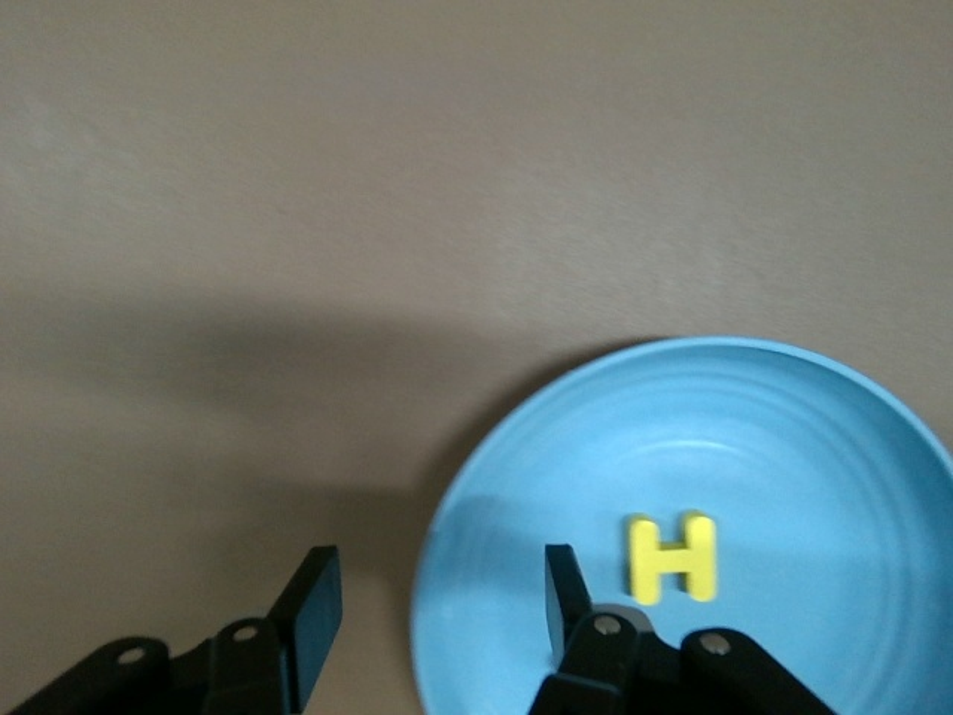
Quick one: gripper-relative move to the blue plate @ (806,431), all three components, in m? right 0.127 m, then up 0.030 m, then forward 0.042 m
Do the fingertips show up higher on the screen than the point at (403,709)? yes
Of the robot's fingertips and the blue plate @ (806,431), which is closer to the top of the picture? the blue plate @ (806,431)
